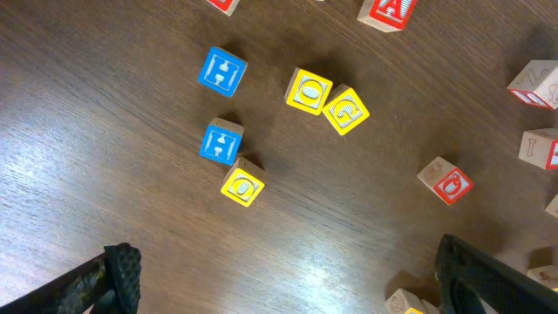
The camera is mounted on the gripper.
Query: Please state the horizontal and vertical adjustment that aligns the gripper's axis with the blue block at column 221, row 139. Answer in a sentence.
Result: It's 4.9cm left and 2.1cm down.
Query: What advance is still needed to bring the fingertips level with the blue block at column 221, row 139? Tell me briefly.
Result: 15.5cm along the approach axis.
